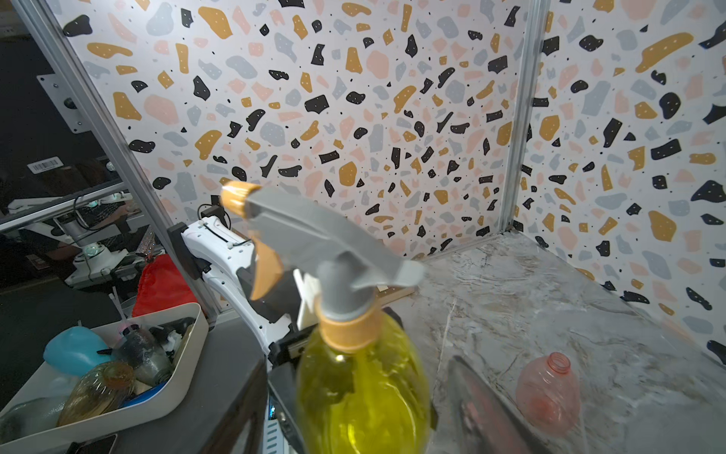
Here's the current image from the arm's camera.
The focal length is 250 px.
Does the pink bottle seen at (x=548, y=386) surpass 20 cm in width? Nope
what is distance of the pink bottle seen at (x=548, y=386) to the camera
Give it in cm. 40.9 cm
